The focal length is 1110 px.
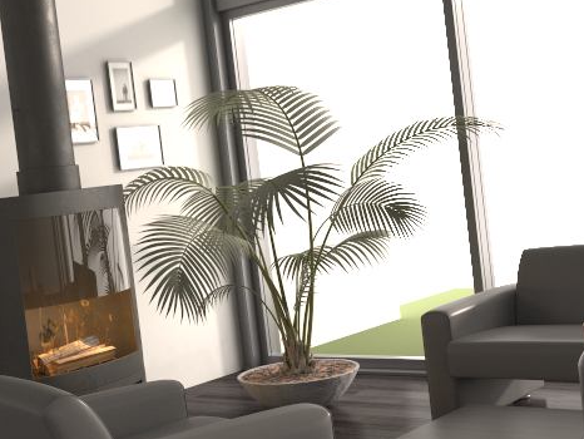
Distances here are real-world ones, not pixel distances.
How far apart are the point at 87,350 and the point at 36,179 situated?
85 cm

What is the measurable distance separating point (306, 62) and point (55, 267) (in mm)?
3290

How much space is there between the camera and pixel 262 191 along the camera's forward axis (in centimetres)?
500

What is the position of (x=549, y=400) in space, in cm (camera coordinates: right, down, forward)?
(119, 84, 529)

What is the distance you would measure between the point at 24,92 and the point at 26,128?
0.54 feet

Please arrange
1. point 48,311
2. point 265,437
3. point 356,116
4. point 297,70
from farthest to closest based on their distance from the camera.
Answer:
point 356,116 → point 297,70 → point 48,311 → point 265,437

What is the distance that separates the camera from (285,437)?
3061mm

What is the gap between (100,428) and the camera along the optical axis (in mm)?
2890

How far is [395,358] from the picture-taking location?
6.36m

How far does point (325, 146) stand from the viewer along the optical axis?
25.5 feet

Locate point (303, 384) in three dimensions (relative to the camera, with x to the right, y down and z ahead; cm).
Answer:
(5, 79, 538)

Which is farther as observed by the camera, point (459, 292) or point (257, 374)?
point (459, 292)

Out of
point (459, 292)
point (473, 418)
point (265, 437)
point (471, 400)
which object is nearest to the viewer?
point (265, 437)

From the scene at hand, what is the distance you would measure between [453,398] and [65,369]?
1.73 metres

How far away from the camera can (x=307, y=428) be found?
311 cm

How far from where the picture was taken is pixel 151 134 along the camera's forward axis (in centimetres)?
640

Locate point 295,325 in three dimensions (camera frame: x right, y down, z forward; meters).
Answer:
(0.01, 0.54, 5.70)

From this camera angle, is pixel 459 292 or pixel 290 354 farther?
pixel 459 292

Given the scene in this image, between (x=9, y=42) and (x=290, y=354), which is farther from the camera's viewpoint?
(x=290, y=354)

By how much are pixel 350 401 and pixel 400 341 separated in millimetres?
1724

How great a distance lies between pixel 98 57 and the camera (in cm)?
613

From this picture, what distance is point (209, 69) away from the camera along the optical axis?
6.86 meters

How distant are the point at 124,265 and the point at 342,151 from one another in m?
3.01
